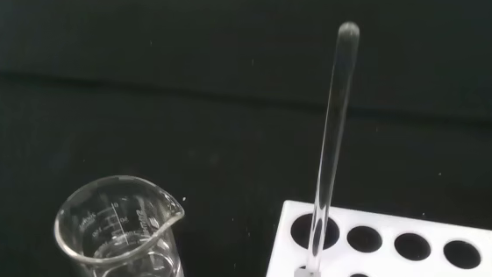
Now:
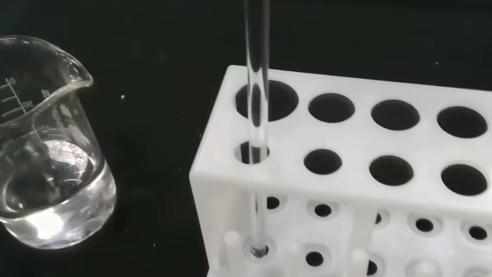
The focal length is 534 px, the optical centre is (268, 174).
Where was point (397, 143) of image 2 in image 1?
[415, 270]
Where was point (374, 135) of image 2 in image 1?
[397, 263]
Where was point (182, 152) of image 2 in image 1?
[236, 250]
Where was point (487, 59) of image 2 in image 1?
[481, 170]
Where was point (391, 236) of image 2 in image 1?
out of view
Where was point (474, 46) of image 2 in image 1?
[470, 159]
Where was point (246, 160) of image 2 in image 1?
out of view
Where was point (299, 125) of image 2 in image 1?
[341, 253]
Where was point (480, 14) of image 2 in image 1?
[475, 128]
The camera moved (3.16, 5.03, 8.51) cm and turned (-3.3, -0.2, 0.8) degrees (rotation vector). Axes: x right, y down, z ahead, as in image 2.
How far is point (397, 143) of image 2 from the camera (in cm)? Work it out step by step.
In image 1: (415, 270)
Lens distortion: small
With the camera's turn undone = (415, 270) rotated by (3.3, 0.2, -0.8) degrees = (417, 237)
Parallax in y = 237 − 143 = 94 px
Pixels from centre = 237 − 174 = 63 px
Depth = (focal length × move down − pixels from centre × move ahead) ÷ parallax = (534 × 5.03 − 63 × 8.51) ÷ 94 = (2686.02 − 536.13) ÷ 94 = 2149.89 ÷ 94 = 22.9 cm
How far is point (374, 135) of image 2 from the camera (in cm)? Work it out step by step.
In image 1: (397, 263)
Lens distortion: small
With the camera's turn undone = (397, 263) rotated by (3.3, 0.2, -0.8) degrees = (399, 230)
Parallax in y = 230 − 135 = 95 px
Pixels from centre = 230 − 174 = 56 px
Depth = (focal length × move down − pixels from centre × move ahead) ÷ parallax = (534 × 5.03 − 56 × 8.51) ÷ 95 = (2686.02 − 476.56) ÷ 95 = 2209.46 ÷ 95 = 23.3 cm
